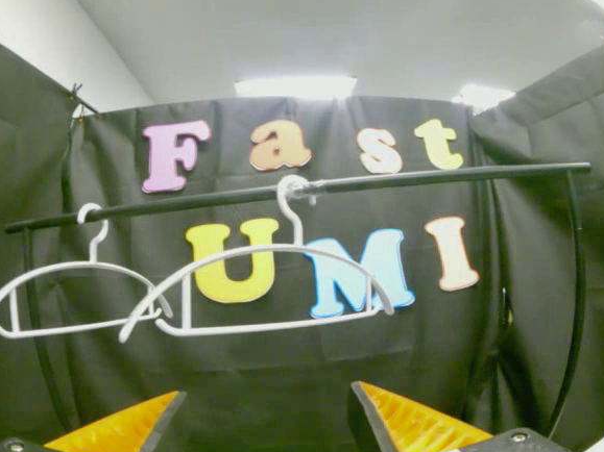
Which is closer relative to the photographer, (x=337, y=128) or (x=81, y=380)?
(x=81, y=380)

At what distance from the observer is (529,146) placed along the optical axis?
1204 mm

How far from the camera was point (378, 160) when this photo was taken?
1259 millimetres

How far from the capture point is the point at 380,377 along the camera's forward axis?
0.99 meters

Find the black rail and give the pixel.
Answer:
[328, 184]

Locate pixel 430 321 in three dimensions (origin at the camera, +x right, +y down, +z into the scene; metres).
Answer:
(0.451, 0.370, 1.055)

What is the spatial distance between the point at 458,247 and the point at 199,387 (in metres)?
1.06

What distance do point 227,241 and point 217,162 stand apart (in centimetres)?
36.0

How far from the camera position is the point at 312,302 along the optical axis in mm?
1062

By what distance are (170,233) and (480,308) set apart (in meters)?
1.17

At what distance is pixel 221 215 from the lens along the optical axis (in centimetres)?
113.9

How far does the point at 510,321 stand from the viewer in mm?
1013

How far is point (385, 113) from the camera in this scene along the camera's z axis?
1.34 meters

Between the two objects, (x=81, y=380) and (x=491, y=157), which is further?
(x=491, y=157)

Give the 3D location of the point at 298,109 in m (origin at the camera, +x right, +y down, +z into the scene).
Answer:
(-0.004, -0.555, 1.328)

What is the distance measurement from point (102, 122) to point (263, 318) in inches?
43.68

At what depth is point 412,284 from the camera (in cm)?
109.1
